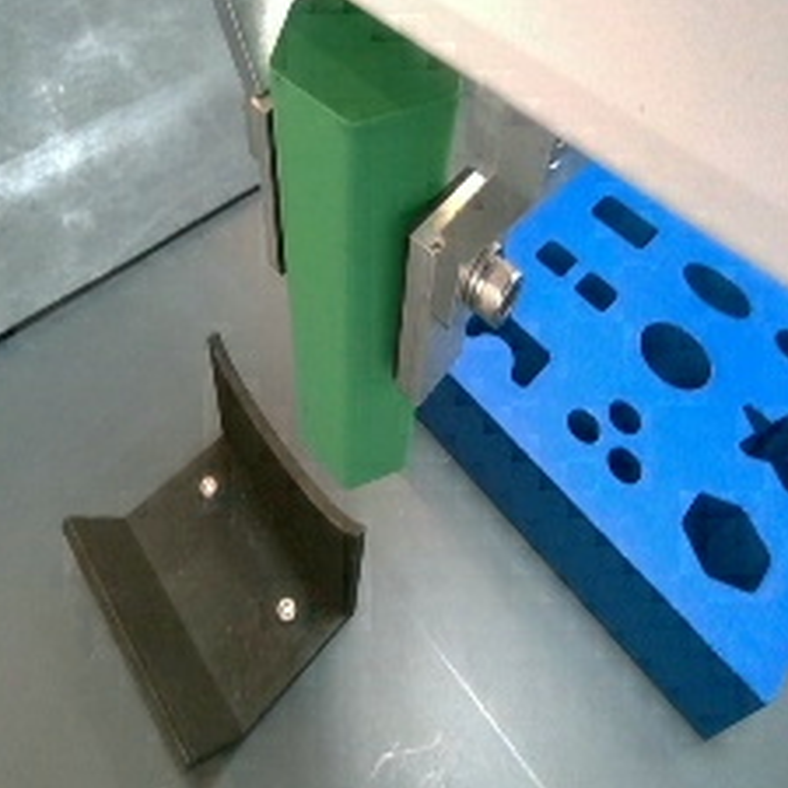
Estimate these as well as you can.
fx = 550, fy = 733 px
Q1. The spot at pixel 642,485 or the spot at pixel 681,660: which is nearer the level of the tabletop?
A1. It's the spot at pixel 681,660.

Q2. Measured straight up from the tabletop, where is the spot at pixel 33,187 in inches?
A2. Its height is 1.9 inches.

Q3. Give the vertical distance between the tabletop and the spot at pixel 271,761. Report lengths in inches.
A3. It's 0.0 inches up.

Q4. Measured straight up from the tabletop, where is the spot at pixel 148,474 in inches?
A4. It's 0.0 inches up.

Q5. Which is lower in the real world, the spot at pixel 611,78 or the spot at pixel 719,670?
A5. It's the spot at pixel 719,670.

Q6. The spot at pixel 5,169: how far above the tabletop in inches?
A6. It's 2.3 inches up.

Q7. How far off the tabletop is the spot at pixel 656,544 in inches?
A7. Its height is 1.9 inches.

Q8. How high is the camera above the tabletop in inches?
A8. It's 11.7 inches up.

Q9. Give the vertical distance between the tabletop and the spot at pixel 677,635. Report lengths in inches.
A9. It's 1.5 inches up.

